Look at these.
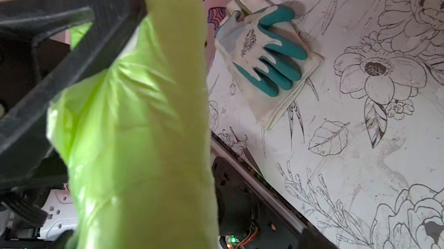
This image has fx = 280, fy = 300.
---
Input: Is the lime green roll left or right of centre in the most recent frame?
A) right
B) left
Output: B
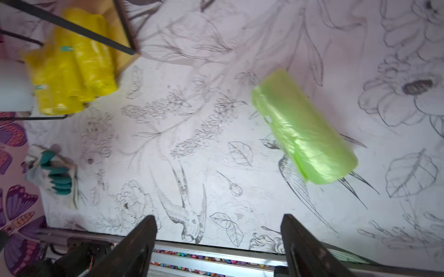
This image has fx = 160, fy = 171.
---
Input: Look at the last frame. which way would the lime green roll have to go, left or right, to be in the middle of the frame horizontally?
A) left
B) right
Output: A
